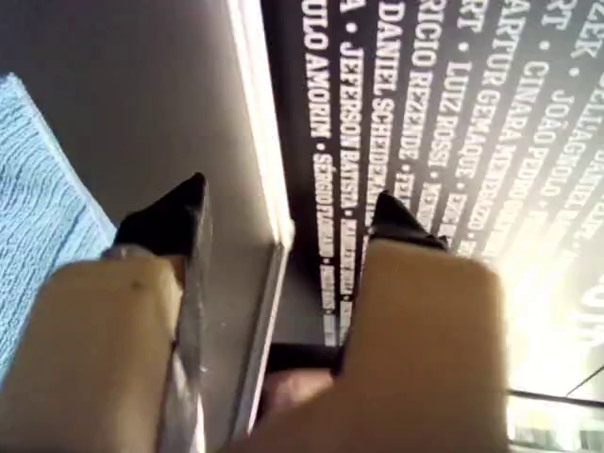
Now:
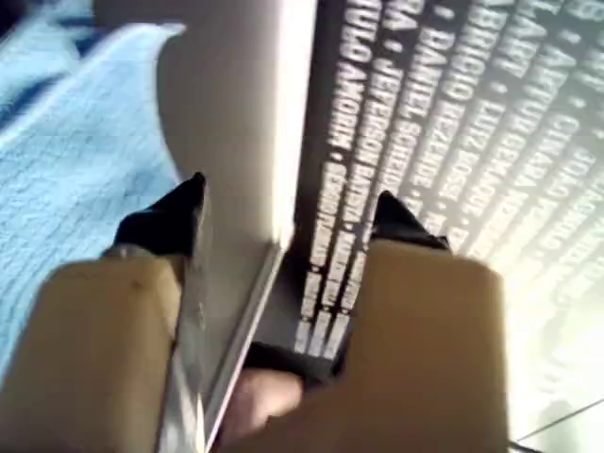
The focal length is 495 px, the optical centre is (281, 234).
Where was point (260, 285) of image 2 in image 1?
[271, 286]
